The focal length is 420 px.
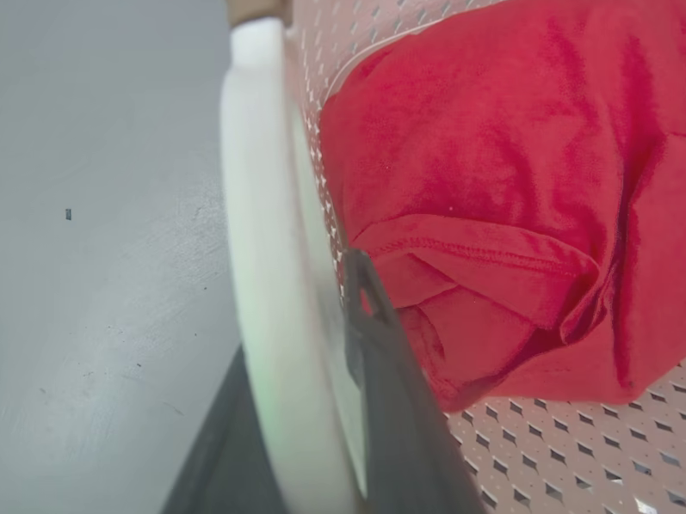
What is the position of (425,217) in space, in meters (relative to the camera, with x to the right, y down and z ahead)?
(0.045, -0.022, 0.233)

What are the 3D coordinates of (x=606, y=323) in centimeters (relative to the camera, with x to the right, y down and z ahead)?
(14.9, 3.8, 24.1)

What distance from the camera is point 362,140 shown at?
0.239 metres

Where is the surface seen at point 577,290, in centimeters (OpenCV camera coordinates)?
(13.3, 1.9, 24.2)

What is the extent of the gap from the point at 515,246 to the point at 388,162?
84 mm

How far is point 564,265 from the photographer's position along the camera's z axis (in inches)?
9.28

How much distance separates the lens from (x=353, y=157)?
0.784ft

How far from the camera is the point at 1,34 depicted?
0.327 metres

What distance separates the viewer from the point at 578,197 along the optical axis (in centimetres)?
23.3

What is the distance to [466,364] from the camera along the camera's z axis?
9.72 inches

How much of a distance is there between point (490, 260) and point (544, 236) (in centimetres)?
3.4

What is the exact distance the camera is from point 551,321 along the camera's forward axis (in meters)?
0.244

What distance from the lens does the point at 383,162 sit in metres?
0.236

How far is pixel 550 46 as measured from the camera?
19.3 cm
